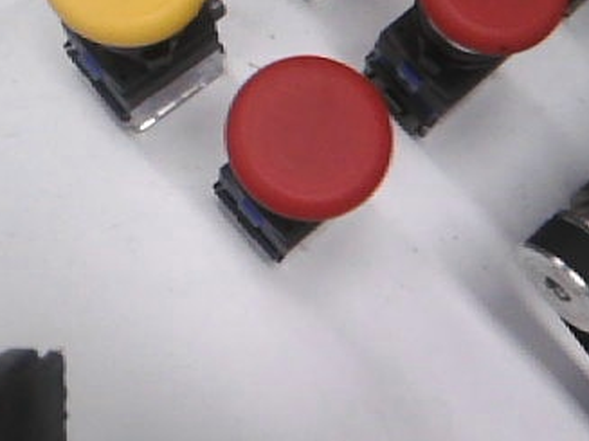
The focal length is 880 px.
Looking through the camera, the surface at (573, 130) is about 11 inches away.
Looking through the camera, the surface at (40, 258) is about 10 inches away.
Looking through the camera, the surface at (96, 209) is about 10 inches away.
Looking through the camera, the surface at (242, 47) is about 11 inches away.
Looking through the camera, the surface at (281, 152) is about 8 inches away.
Looking through the camera, the surface at (501, 359) is about 10 inches away.
The surface at (90, 29) sits 8 inches from the camera.
